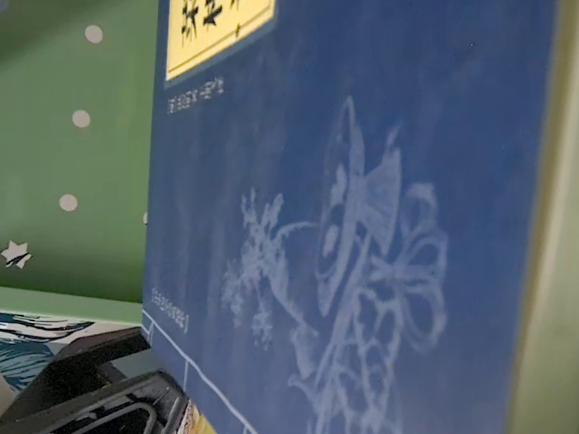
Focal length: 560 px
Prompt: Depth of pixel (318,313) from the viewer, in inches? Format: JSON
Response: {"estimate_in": 3.4}

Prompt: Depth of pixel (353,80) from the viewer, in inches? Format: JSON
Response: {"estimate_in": 3.3}

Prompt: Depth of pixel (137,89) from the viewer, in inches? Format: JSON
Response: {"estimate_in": 9.3}

